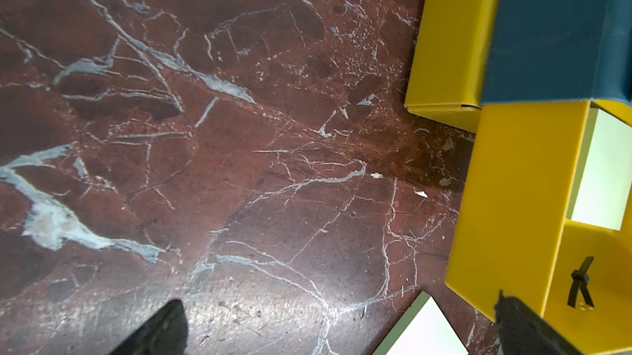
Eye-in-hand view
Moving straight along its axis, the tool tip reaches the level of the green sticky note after 5 in.
